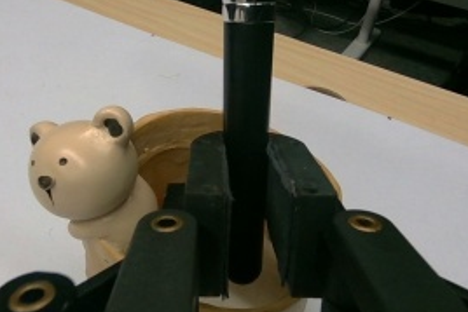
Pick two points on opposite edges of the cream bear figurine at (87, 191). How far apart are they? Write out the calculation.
Actual size ≈ 2.4 cm
Opposite edges: (44, 205), (139, 176)
Apparent size = √((139 - 44)² + (205 - 176)²) = 99 px
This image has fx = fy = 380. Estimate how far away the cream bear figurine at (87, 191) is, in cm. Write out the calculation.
Distance = focal length × actual size / apparent size = 380 × 2.4 / 99 = 9.2 cm
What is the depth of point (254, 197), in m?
0.091
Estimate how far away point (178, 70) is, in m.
0.287
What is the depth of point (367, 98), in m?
0.306
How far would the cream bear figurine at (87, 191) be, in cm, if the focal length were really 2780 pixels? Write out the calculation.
Distance = focal length × actual size / apparent size = 2780 × 2.4 / 99 = 67.4 cm
